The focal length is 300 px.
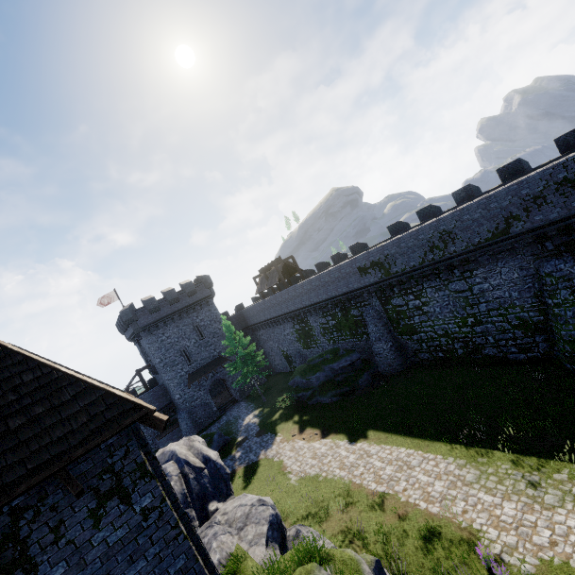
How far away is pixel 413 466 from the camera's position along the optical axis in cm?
1490

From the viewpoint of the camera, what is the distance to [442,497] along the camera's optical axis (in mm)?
12629

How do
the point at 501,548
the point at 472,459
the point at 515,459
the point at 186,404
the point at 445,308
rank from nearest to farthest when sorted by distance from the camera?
the point at 501,548 < the point at 515,459 < the point at 472,459 < the point at 445,308 < the point at 186,404

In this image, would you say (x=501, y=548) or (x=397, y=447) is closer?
(x=501, y=548)

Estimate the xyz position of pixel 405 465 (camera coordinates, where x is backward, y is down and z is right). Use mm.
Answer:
(-15257, 8990, 5961)

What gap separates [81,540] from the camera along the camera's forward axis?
5.70m

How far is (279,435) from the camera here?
25.1 meters

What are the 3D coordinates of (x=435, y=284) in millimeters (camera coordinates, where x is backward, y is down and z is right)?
(-21340, -165, 10496)

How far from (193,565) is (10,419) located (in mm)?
4762

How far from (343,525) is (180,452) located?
8073mm

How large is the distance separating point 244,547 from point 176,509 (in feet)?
15.0

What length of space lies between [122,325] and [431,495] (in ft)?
125

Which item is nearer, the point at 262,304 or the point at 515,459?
the point at 515,459

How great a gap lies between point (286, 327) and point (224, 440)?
15219mm

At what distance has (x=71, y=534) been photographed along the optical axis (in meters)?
5.65

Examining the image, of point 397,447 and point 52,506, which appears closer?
point 52,506

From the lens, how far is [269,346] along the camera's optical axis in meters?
44.2

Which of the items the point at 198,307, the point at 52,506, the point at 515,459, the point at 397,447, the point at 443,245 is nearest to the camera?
the point at 52,506

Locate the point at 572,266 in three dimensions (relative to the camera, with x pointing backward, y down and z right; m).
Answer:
(-15.04, -1.01, 14.26)

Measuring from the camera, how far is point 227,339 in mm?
32893

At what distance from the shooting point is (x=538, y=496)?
10.8m

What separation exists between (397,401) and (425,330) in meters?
5.99

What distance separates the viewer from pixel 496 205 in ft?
53.7
